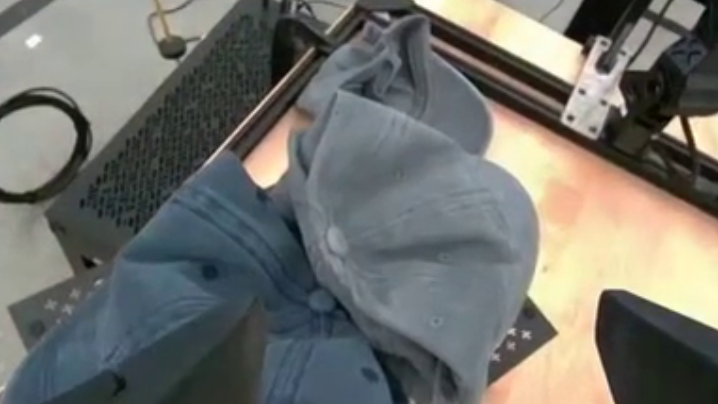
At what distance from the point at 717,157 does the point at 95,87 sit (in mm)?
1565

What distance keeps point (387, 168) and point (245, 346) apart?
26.8 cm

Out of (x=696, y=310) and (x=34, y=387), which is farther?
(x=696, y=310)

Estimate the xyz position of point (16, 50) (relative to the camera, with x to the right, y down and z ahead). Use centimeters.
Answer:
(-98.5, -43.6, 176.5)

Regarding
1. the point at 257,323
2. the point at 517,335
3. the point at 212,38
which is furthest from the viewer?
the point at 212,38

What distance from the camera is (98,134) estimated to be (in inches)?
65.00

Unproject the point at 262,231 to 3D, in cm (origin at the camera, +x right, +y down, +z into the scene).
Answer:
(-5.4, 1.7, 34.9)

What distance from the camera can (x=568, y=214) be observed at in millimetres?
692

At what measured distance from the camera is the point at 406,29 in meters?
0.731

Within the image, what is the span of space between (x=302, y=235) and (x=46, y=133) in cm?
145.7

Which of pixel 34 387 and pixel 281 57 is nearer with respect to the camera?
pixel 34 387

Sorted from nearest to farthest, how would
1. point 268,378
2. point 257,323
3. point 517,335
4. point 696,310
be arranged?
point 257,323
point 268,378
point 517,335
point 696,310

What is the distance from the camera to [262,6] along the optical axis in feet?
3.860

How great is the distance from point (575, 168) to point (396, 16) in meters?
0.300

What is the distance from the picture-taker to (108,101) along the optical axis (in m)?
1.721

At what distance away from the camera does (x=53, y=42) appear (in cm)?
180.1

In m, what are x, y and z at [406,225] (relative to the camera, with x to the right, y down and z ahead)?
(0.027, 0.014, 0.352)

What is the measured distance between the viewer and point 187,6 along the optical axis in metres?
1.994

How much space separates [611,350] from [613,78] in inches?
30.75

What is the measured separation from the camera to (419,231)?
1.158ft

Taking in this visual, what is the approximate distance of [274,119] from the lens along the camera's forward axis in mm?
671

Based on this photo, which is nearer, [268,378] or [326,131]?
[268,378]

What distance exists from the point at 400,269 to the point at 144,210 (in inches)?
25.84
